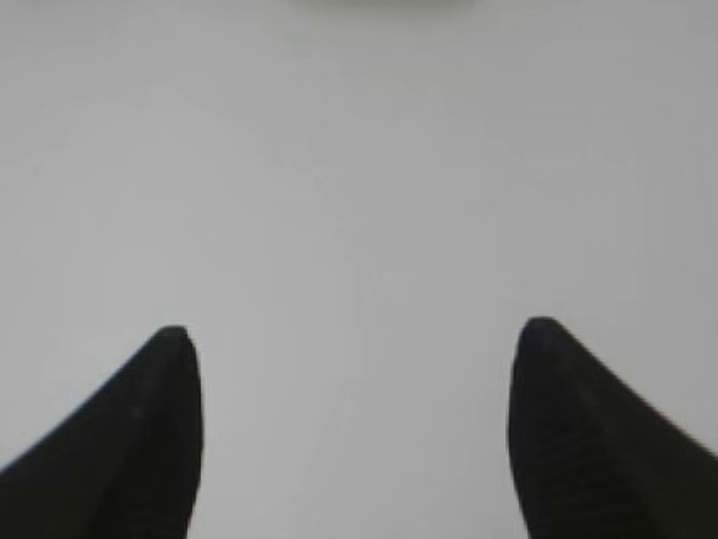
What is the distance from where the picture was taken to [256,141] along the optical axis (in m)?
0.443

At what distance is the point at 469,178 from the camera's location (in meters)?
0.426

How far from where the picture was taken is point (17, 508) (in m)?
0.077

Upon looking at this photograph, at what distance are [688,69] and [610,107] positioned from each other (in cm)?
6.1

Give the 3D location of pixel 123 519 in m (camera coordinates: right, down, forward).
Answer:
(-0.024, 0.026, 0.088)

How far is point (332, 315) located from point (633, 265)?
0.147 metres

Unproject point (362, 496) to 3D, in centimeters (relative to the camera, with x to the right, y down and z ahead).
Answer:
(0.1, 8.9, 33.2)

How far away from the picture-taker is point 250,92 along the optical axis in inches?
18.32

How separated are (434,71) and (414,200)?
0.100 meters

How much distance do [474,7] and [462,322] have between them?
9.15 inches

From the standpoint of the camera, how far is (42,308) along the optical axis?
1.255 feet

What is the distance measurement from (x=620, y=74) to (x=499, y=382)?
217 millimetres

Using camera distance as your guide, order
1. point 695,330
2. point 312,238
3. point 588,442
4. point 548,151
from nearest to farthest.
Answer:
point 588,442 < point 695,330 < point 312,238 < point 548,151

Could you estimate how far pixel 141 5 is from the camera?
1.678 feet

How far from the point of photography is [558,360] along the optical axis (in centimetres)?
10.4

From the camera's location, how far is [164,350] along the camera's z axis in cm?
10.9

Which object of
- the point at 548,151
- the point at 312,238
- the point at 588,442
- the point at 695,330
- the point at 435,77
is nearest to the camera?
the point at 588,442

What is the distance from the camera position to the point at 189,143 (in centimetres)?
44.3

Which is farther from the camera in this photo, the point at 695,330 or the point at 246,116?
the point at 246,116

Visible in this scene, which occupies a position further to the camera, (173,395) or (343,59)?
(343,59)

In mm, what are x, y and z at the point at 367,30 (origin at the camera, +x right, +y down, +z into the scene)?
(5, -147, 496)

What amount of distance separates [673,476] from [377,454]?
267mm

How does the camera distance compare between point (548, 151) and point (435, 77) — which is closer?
point (548, 151)
